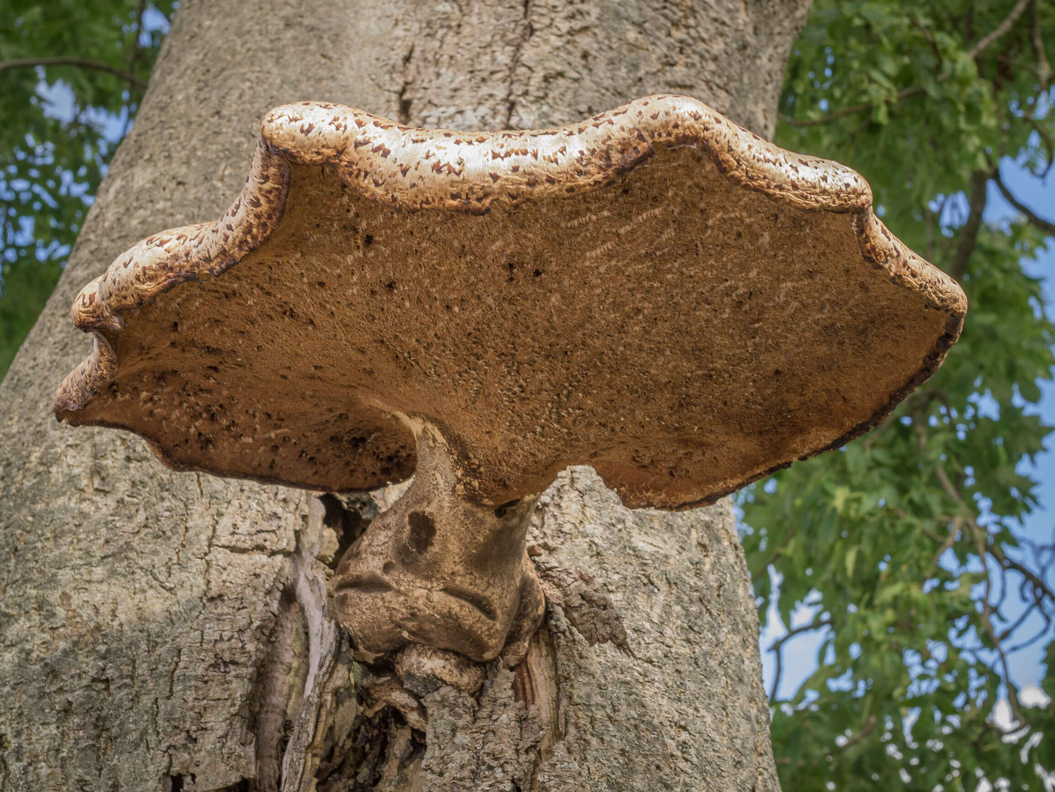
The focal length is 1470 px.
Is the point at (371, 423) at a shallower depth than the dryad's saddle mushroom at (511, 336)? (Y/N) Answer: N
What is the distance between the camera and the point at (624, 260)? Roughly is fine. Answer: approximately 60 cm
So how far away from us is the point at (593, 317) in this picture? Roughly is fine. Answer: approximately 62 cm
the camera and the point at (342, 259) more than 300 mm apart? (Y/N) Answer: Y
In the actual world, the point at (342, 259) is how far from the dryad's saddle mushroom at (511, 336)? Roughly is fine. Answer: approximately 8 cm
